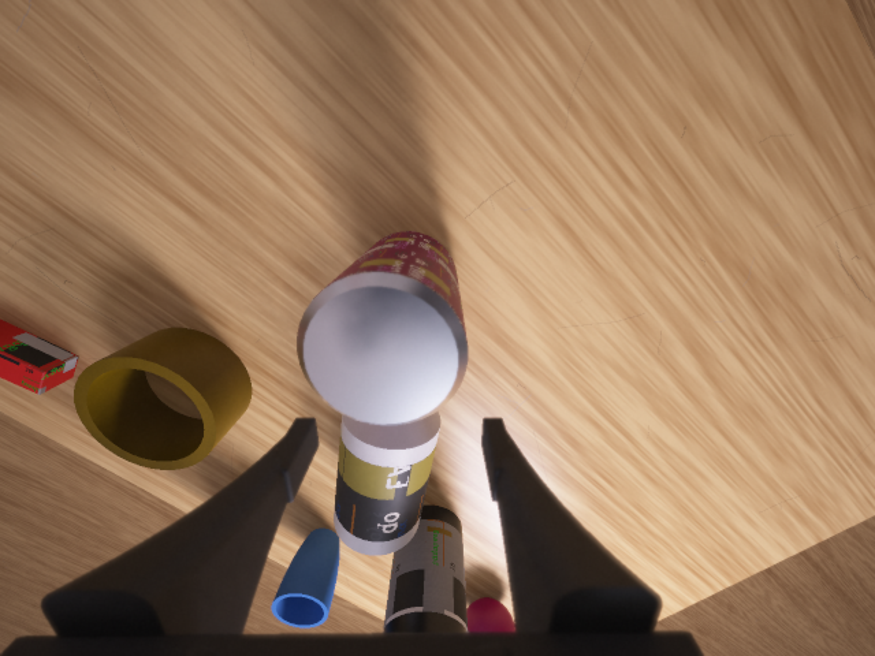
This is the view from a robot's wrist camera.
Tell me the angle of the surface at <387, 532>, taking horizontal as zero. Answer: around 18°
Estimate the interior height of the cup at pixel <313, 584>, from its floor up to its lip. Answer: around 2.4 in
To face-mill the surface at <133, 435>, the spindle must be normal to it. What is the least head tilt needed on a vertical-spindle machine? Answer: around 90°
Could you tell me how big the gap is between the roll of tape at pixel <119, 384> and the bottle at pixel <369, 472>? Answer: around 3.2 in
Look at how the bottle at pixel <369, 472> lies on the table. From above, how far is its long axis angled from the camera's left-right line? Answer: around 80°
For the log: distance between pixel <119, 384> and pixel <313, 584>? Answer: around 8.6 in
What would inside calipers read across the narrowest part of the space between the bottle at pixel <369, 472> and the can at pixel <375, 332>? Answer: around 0.5 in
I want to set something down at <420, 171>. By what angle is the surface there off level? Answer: around 0°
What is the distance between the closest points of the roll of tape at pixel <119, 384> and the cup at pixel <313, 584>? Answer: around 5.2 in
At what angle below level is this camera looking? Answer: around 67°
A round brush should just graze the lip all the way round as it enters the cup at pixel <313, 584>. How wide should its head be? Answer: around 1.6 in
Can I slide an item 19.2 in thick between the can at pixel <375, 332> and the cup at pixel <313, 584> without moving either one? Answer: nope
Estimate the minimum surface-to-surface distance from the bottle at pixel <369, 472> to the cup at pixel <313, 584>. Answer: around 2.7 in
